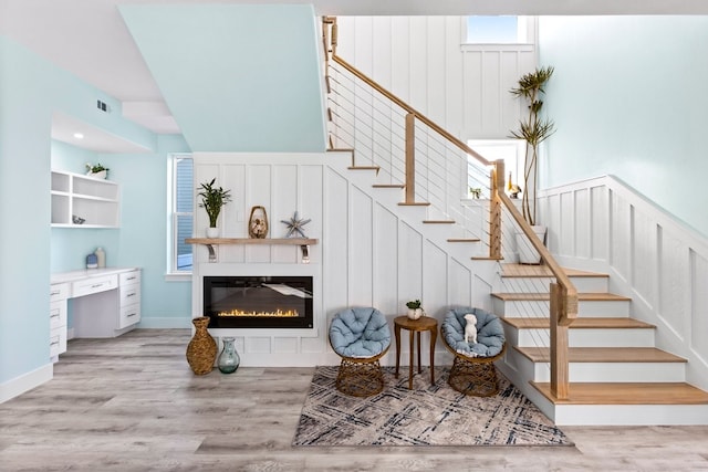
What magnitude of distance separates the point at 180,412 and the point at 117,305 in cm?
269

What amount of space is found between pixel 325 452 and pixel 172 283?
393 centimetres

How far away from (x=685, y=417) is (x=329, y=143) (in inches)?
150

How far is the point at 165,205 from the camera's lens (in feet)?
17.3

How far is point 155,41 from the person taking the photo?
2812mm

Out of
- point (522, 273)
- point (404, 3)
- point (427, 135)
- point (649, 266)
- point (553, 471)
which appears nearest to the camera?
point (553, 471)

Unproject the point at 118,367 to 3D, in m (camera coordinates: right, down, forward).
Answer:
(-2.43, 1.36, 3.77)

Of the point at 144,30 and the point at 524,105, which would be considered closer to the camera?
the point at 144,30

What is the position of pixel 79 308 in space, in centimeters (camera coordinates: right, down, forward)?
(-361, 96, 479)

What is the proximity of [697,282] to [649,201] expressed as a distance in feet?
2.63

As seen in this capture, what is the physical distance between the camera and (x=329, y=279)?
3.87 metres

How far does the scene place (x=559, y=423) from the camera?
261 cm

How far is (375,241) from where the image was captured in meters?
3.84

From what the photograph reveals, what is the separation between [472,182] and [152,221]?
4.63 meters

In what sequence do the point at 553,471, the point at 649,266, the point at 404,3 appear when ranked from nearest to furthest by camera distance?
the point at 553,471
the point at 404,3
the point at 649,266

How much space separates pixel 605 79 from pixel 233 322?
4707mm

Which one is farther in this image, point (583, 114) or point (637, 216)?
point (583, 114)

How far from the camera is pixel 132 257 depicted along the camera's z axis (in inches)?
208

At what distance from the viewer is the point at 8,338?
121 inches

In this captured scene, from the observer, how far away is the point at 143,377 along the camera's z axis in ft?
11.5

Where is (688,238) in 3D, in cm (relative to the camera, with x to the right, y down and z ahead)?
(263, 2, 287)

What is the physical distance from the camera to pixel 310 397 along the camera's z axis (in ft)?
10.1

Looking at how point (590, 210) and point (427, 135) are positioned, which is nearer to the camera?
point (590, 210)
